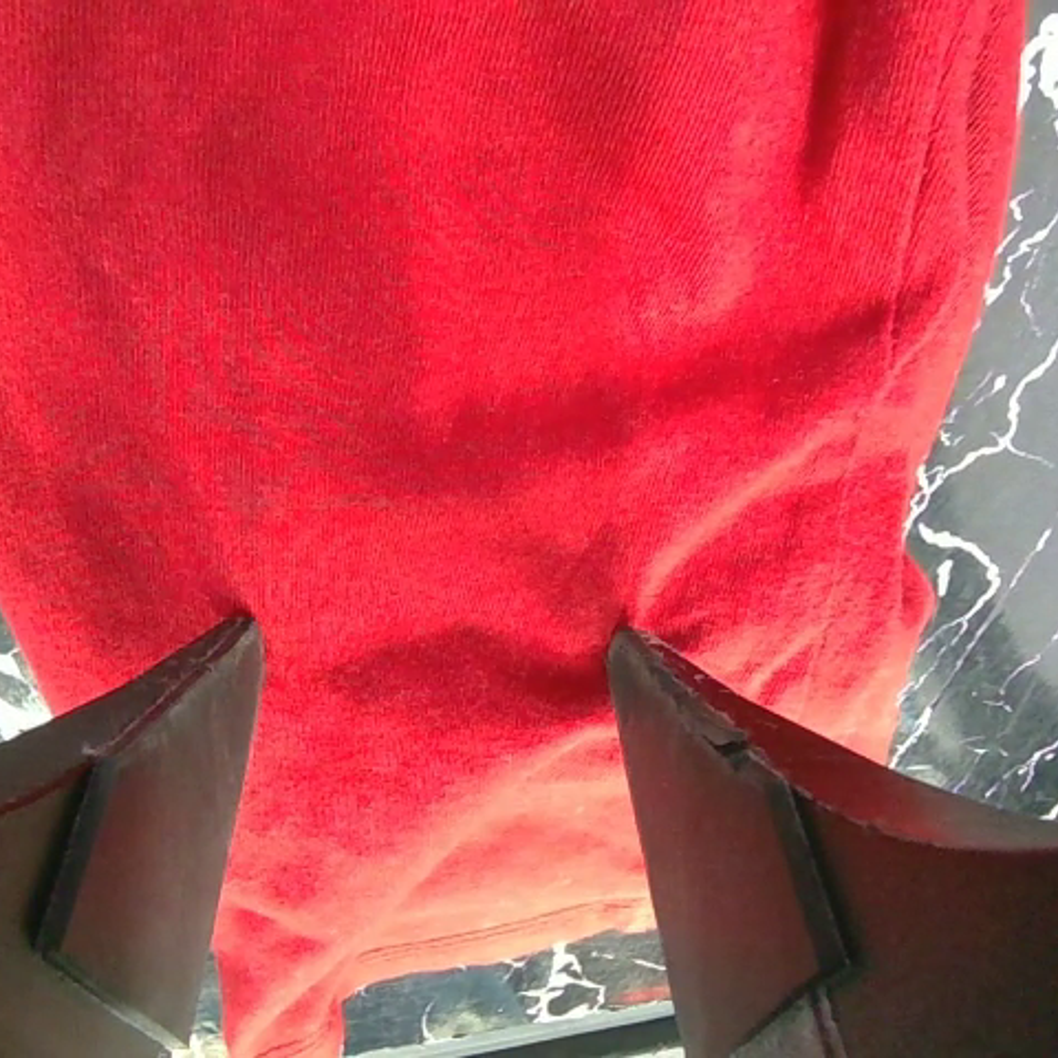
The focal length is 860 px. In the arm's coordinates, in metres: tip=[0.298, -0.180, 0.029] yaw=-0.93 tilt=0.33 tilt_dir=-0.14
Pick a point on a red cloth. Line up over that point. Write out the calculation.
Red cloth: at (459, 340)
Going straight down, the gripper lands at: (429, 629)
Offset right in the picture ≈ 0.004 m
Offset up in the picture ≈ 0.053 m
Picture right, in the arm's axes = (cos(yaw), sin(yaw)) = (cos(-0.93), sin(-0.93)) = (0.598, -0.802)
Picture up, in the arm's axes = (-sin(yaw), cos(yaw)) = (0.802, 0.598)
Move = offset right × picture right + offset up × picture up = 0.004 × (0.598, -0.802) + 0.053 × (0.802, 0.598) = (0.045, 0.028) m
Goal = tip + move = (0.298, -0.180) + (0.045, 0.028) = (0.343, -0.152) m
Distance to move = √(0.045² + 0.028²) = 0.053 m
Lined up to begin with (within 0.02 m)? 0.053 ≥ 0.02, so no
